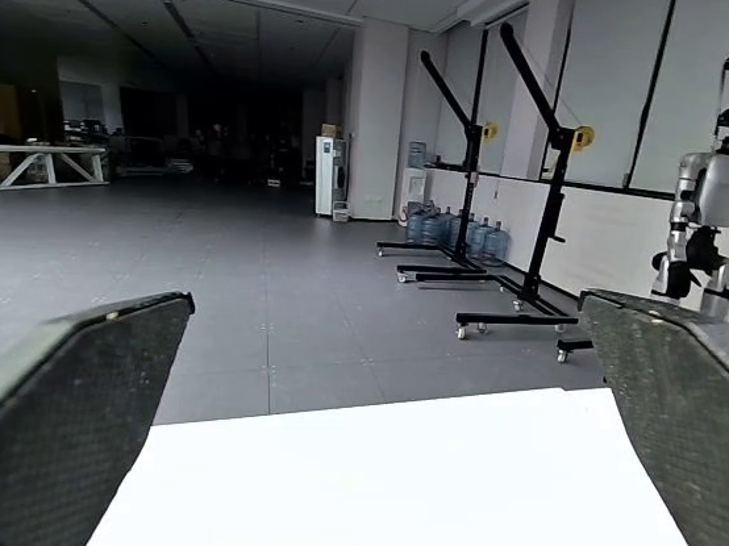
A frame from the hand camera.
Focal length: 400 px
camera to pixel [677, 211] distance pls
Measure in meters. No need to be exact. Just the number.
1.44

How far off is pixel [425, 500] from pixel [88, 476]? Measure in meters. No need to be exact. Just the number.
0.36

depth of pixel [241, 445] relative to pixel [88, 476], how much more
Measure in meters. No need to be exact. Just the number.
0.35

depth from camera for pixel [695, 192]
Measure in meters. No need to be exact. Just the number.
1.40

